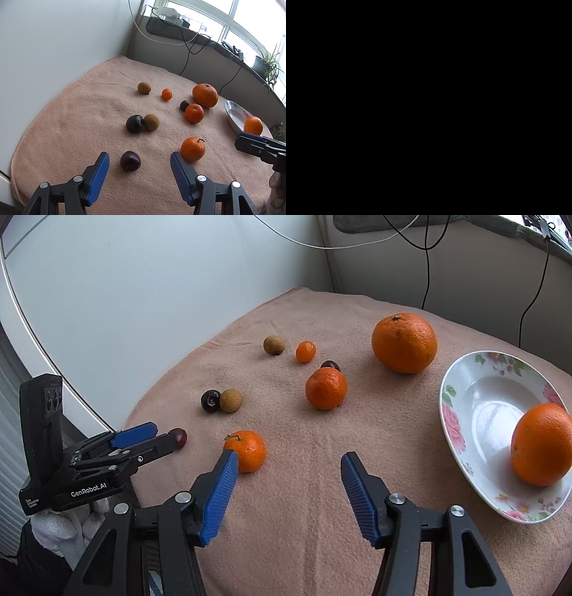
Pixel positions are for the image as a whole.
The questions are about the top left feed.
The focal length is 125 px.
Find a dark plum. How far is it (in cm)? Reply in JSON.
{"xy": [130, 160], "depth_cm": 13.4}
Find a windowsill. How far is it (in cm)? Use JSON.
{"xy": [168, 29], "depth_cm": 41.9}
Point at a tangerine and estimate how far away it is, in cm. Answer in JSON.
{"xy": [193, 148], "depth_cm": 15.7}
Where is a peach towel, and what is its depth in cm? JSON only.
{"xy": [65, 141], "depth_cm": 14.3}
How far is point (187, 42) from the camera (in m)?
0.437
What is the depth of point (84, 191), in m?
0.068
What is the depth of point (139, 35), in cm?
46.6
